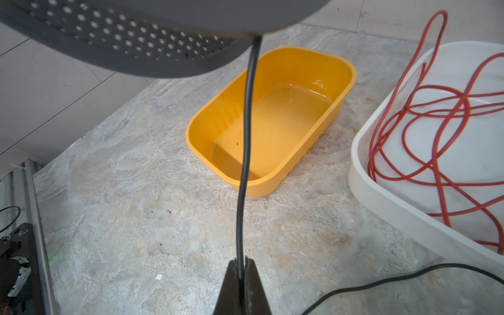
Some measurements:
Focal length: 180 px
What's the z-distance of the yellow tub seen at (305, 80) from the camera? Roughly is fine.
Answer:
~32 centimeters
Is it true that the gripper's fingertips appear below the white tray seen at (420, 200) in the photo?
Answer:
yes
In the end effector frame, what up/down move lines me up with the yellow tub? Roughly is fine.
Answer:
8 centimeters up
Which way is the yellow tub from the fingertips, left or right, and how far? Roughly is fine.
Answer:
12 centimeters right
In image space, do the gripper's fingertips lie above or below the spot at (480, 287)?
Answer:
above
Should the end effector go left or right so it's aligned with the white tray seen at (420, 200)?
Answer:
right
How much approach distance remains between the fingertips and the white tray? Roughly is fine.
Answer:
~10 centimeters
